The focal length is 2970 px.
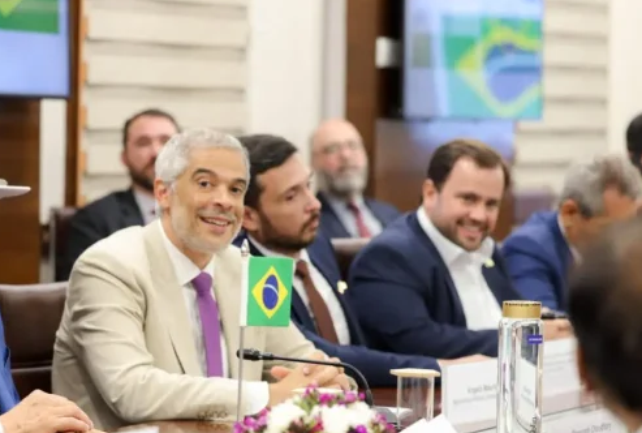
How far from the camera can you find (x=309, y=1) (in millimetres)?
13613

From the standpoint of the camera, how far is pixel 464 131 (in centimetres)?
1490

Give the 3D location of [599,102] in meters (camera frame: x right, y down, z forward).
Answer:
(1.66, -0.68, 17.77)

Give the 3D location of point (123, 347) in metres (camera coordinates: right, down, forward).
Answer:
(-0.43, 0.28, 6.39)

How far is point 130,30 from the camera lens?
467 inches

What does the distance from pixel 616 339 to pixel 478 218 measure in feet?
19.5

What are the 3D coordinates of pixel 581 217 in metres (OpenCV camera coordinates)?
(0.86, 0.00, 9.80)

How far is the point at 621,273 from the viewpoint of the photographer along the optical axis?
9.44 feet

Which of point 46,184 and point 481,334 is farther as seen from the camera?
point 46,184

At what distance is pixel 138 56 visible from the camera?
1197cm

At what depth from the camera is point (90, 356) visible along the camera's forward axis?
642cm

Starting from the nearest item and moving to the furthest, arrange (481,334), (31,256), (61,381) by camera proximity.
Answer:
(61,381) → (481,334) → (31,256)

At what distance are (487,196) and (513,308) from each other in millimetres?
3250

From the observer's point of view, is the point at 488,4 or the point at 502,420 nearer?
the point at 502,420

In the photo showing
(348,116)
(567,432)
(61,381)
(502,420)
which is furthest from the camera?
(348,116)

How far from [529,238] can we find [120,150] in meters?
2.54

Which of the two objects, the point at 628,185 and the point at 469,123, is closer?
the point at 628,185

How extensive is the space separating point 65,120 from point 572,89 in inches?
246

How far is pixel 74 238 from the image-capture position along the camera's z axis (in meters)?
10.7

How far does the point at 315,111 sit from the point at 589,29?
13.5ft

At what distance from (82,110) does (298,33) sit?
2.20 m

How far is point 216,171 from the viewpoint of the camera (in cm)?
697

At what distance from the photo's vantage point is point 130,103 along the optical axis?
11943 millimetres
